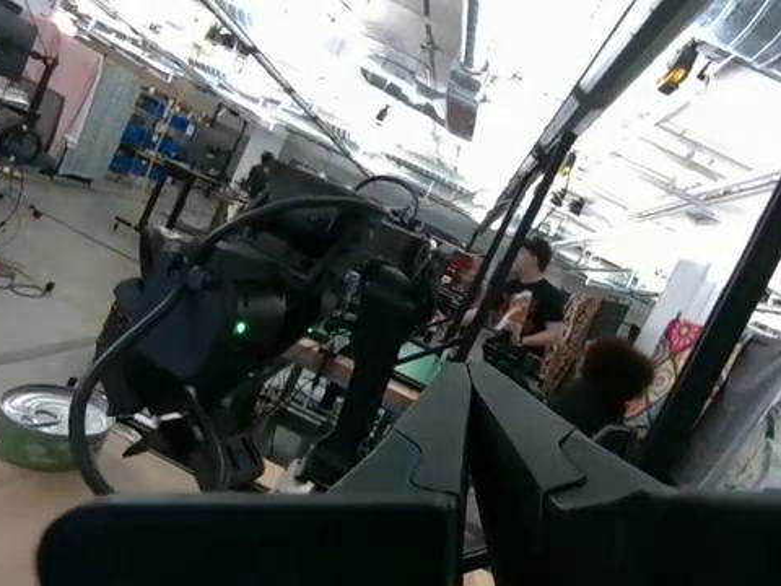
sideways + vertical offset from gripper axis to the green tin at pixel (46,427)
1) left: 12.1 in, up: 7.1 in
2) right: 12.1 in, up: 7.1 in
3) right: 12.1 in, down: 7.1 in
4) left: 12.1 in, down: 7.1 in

4) left: 12.1 in, down: 7.1 in

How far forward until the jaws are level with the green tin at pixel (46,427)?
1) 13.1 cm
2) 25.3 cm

2) 25.3 cm

